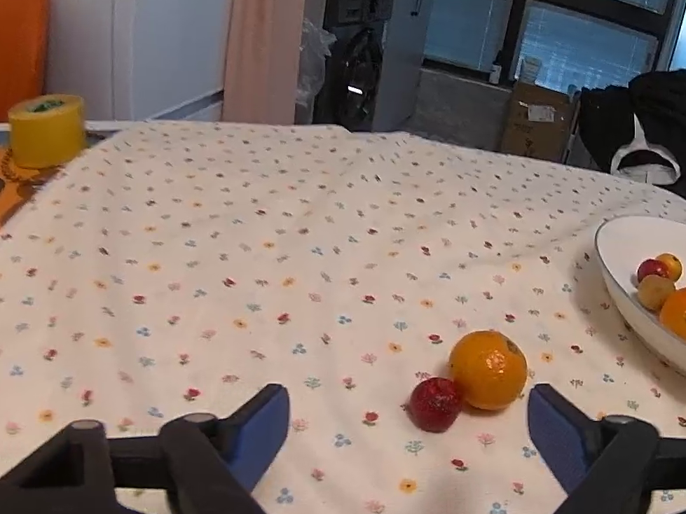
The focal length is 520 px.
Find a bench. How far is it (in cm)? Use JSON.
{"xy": [248, 251], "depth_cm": 32.6}
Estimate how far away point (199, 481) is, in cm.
7.3
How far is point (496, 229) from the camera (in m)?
0.415
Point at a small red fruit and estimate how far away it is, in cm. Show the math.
Location: (433, 404)
Endpoints: (419, 429), (450, 379)
Size in pixels = √((450 − 419)² + (429 − 379)²) = 59 px
Real size ≈ 2.7 cm
Distance from the camera = focal length × real size / size in pixels = 520 × 2.7 / 59 = 23.8 cm
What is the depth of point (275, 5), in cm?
111.9
